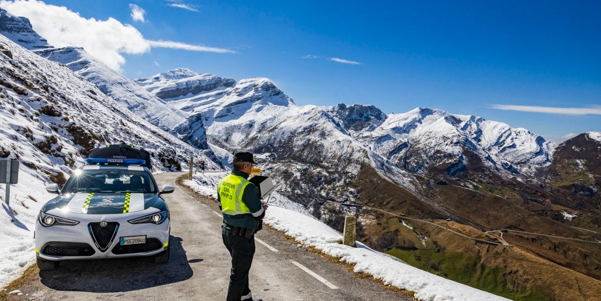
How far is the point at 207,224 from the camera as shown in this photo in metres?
13.7

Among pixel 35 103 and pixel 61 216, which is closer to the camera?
pixel 61 216

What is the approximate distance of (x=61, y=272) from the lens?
7145mm

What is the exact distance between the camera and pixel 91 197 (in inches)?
306

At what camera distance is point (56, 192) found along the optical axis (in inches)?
330

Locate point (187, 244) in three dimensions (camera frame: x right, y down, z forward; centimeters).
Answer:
(-351, 291, 1032)

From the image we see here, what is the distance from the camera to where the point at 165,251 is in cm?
777

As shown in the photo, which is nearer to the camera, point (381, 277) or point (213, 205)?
point (381, 277)

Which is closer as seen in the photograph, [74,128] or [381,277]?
[381,277]

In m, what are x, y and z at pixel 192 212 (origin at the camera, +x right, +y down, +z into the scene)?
(-5.32, 3.06, 16.44)

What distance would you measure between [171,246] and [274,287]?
4382mm

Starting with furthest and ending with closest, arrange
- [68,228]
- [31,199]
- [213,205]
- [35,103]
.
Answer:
1. [35,103]
2. [213,205]
3. [31,199]
4. [68,228]

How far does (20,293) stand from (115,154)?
15866 millimetres

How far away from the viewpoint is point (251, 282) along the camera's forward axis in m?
7.39

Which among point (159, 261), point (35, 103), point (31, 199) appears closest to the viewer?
point (159, 261)

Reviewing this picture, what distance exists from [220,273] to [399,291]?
414 centimetres

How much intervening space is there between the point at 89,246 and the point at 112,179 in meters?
2.92

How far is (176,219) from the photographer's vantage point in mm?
14320

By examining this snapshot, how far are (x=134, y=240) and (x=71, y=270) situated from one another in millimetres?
1643

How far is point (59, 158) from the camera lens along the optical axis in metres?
23.8

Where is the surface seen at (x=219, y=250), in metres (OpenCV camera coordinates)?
(-2.40, 2.95, 9.80)

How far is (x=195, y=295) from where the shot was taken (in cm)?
646

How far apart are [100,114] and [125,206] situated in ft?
208
